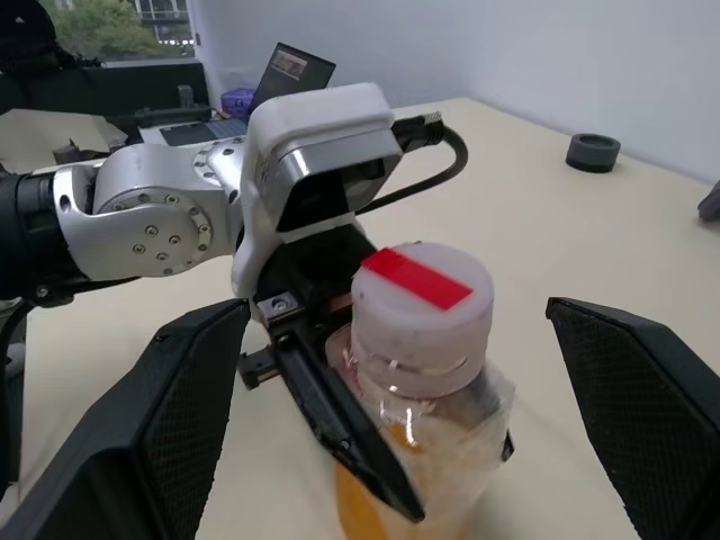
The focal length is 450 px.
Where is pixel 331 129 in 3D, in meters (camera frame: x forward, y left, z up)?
(0.135, 0.006, 0.043)

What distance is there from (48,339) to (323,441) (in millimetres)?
303

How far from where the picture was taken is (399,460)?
12.8cm

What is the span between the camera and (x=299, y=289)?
16.5 cm

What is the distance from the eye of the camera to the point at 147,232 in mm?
213

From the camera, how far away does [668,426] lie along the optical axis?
65 mm

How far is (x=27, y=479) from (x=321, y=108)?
0.268 meters

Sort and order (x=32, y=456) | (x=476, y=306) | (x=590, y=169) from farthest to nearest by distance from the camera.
(x=590, y=169) > (x=32, y=456) > (x=476, y=306)

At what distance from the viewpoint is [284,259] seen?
0.577ft

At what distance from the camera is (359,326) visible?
123 mm

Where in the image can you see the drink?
(368, 498)

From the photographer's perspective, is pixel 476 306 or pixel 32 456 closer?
pixel 476 306

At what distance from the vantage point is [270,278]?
18.1 centimetres

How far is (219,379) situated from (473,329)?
2.48 inches

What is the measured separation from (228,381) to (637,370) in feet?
0.241

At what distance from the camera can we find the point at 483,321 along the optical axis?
4.50 inches

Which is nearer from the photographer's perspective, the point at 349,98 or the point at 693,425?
the point at 693,425

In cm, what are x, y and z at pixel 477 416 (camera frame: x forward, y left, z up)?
(12.8, -3.7, -4.2)
